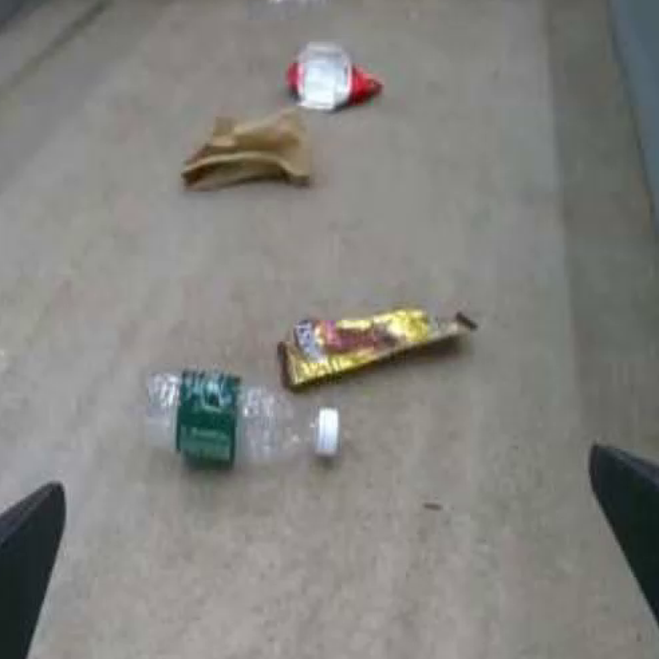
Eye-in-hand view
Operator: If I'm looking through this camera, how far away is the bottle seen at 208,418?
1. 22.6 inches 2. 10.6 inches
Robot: 1. 22.6 inches
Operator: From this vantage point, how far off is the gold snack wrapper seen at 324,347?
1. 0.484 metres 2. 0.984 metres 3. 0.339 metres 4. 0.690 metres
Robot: 4. 0.690 metres
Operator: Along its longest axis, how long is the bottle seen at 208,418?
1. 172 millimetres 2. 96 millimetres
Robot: 1. 172 millimetres
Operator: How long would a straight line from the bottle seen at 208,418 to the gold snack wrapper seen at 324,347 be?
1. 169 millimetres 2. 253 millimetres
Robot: 1. 169 millimetres
